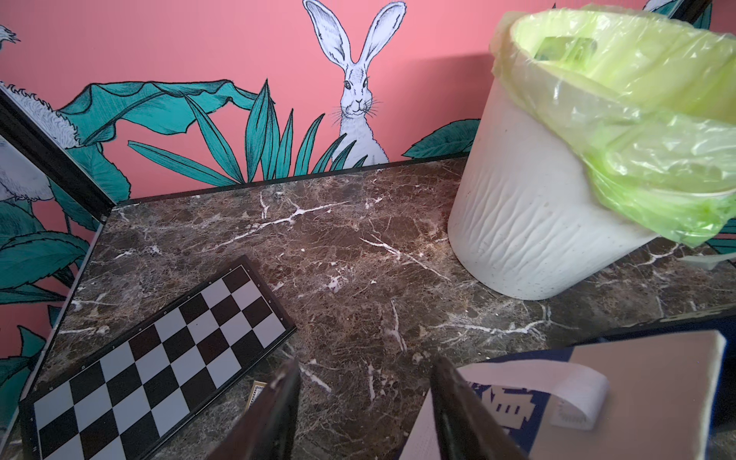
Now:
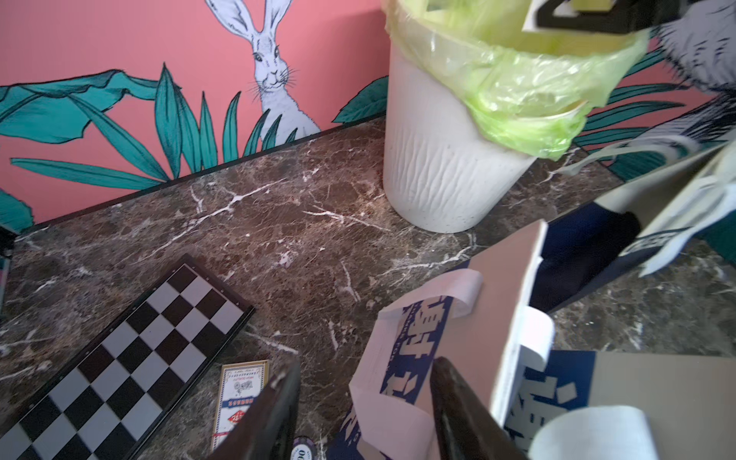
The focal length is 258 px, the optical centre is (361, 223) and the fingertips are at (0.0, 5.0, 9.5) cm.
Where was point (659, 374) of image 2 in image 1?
out of view
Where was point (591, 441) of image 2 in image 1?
out of view
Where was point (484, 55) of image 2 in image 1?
[627, 110]
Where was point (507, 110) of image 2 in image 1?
[642, 177]
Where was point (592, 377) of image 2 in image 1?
out of view
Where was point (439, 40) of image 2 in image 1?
[565, 88]
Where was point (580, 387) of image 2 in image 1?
out of view
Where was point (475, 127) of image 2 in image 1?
[589, 189]
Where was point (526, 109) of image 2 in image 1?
[671, 180]
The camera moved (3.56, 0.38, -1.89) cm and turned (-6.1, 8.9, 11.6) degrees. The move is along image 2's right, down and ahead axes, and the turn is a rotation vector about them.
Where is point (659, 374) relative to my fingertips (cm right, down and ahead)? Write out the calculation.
Same point in image 1: out of view, so can't triangulate
Depth ≈ 14.6 cm
Right of the camera ≈ 16.9 cm
Down from the camera ≈ 8.0 cm
Offset = (right, down, depth) − fingertips = (16.9, 8.0, 14.6) − (0.0, 5.0, 9.5) = (16.9, 3.0, 5.1) cm
Would closing now pinch that exact spot? no
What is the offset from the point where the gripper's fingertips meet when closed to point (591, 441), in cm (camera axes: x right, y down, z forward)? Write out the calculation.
Same point in image 1: out of view, so can't triangulate
Depth ≈ 12.7 cm
Right of the camera ≈ 11.4 cm
Down from the camera ≈ 10.1 cm
Offset = (right, down, depth) − fingertips = (11.4, 10.1, 12.7) − (0.0, 5.0, 9.5) = (11.4, 5.1, 3.2) cm
Would closing now pinch that exact spot? no
